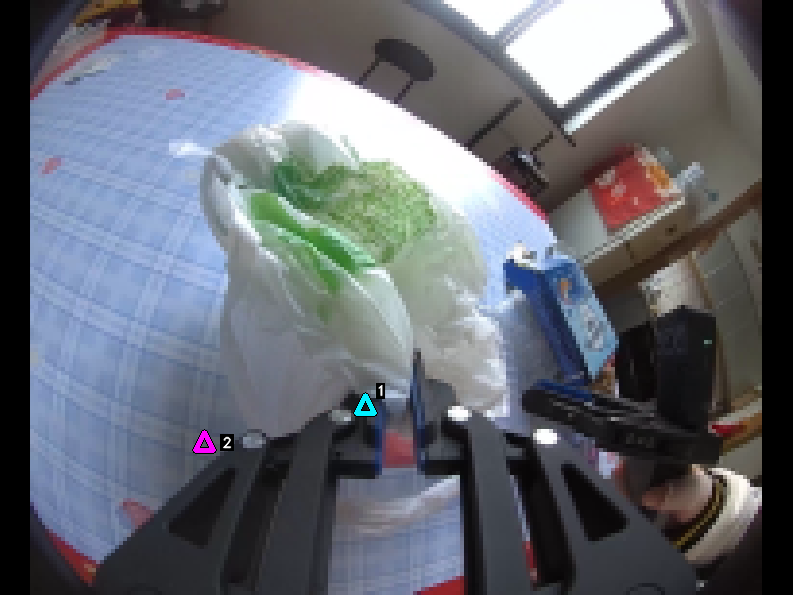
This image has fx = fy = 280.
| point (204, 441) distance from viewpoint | 12 cm |
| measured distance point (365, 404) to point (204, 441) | 12 cm |
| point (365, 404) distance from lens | 9 cm |
